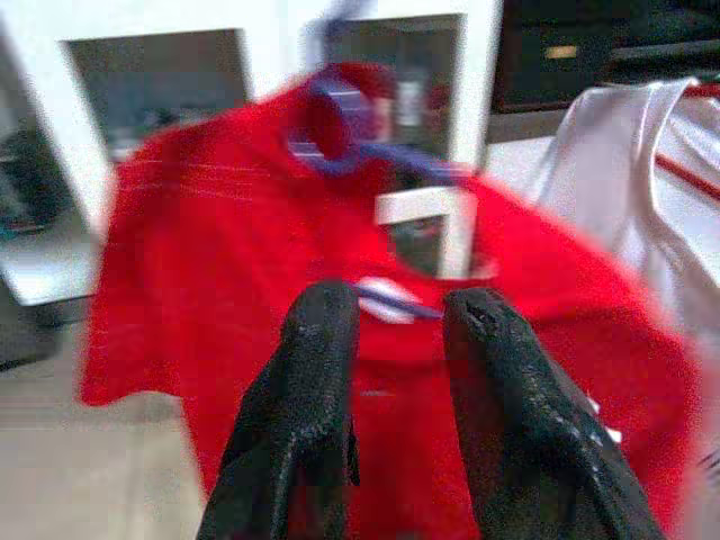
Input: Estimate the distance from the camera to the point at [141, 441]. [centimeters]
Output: I'd estimate 91.4 centimeters.
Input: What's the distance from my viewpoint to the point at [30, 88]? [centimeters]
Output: 58.1 centimeters.
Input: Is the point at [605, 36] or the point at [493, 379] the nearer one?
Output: I'd say the point at [493, 379].
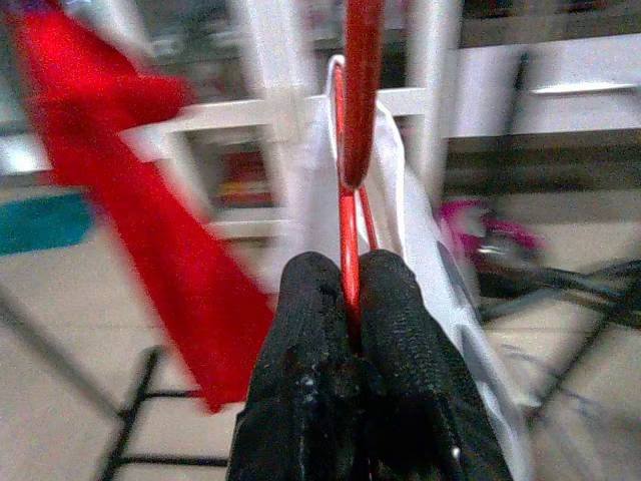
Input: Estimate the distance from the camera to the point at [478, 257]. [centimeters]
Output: I'd estimate 89.5 centimeters.
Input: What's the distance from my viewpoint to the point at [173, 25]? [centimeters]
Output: 86.0 centimeters.
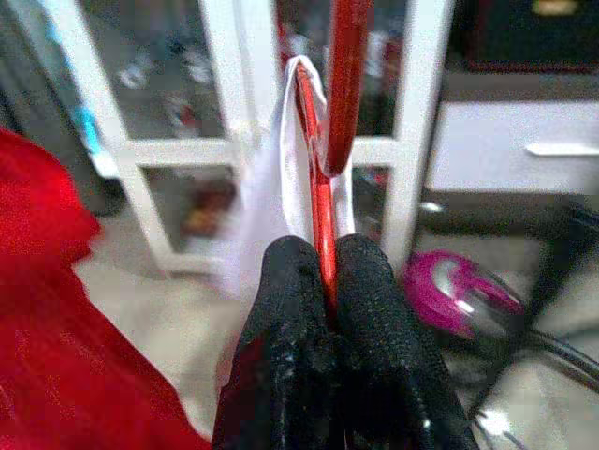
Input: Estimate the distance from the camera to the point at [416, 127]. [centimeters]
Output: I'd estimate 71.6 centimeters.
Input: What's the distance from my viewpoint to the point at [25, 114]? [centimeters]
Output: 101.9 centimeters.
